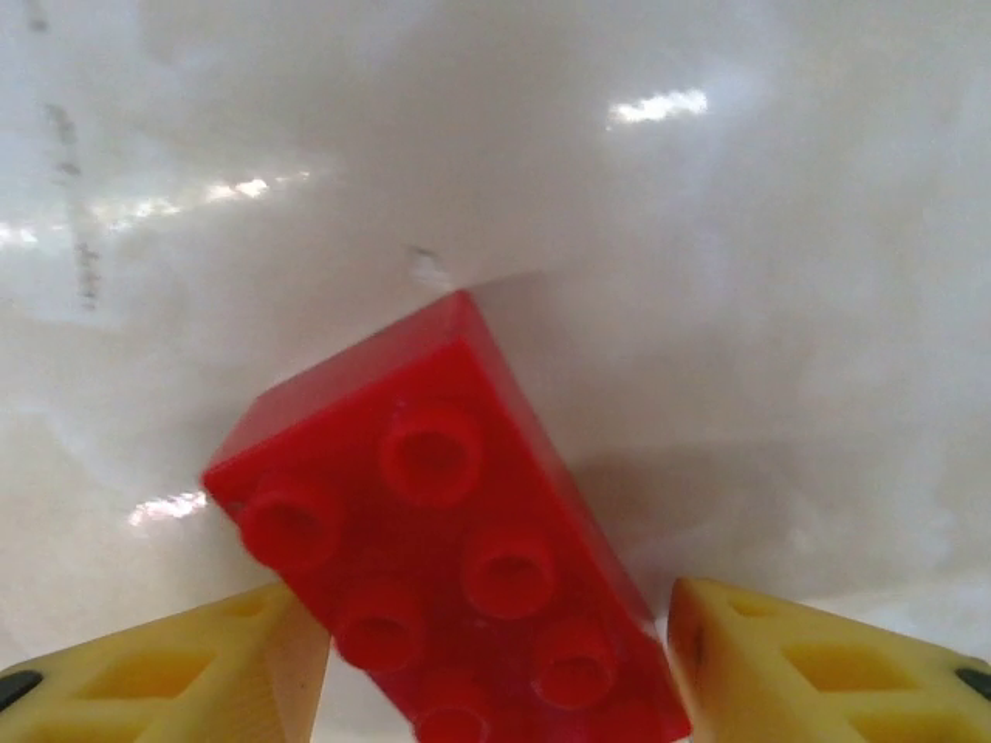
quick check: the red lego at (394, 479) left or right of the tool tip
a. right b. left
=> b.
